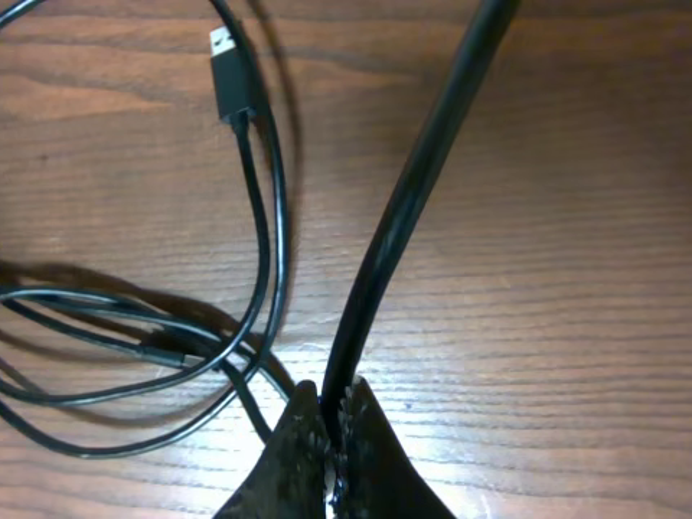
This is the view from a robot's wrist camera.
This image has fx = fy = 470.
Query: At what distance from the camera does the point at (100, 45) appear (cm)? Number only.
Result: 19
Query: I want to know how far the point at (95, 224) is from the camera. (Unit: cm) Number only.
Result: 20
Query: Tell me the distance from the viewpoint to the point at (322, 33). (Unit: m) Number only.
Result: 0.18
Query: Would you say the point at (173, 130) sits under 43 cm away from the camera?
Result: Yes.
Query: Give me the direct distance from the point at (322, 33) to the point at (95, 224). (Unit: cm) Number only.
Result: 12
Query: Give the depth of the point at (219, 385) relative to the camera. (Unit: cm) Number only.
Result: 20
